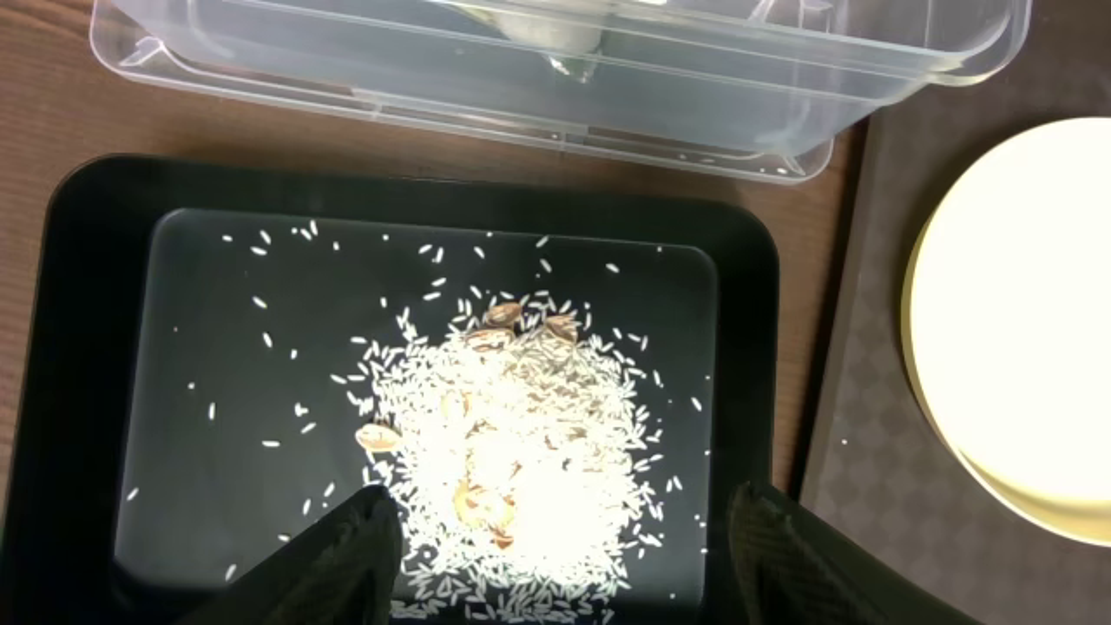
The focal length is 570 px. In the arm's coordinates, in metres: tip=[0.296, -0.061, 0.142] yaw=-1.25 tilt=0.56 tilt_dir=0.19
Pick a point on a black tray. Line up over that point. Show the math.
Black tray: pixel (63, 580)
Where the gripper would land: (527, 427)
Gap right in the picture ~ -0.175 m
Gap up in the picture ~ -0.058 m
Picture right, in the arm's axes = (cos(yaw), sin(yaw)) = (cos(-1.25), sin(-1.25)) = (0.315, -0.949)
Picture up, in the arm's axes = (-sin(yaw), cos(yaw)) = (0.949, 0.315)
Move = gap right * picture right + gap up * picture up = -0.175 * (0.315, -0.949) + (-0.058) * (0.949, 0.315) = (-0.110, 0.148) m
Goal = tip + move = (0.296, -0.061) + (-0.110, 0.148) = (0.186, 0.087) m
Length of the move = sqrt((-0.110)**2 + 0.148**2) = 0.184 m
Lined up to begin with (within 0.02 m)? 0.184 >= 0.02, so no
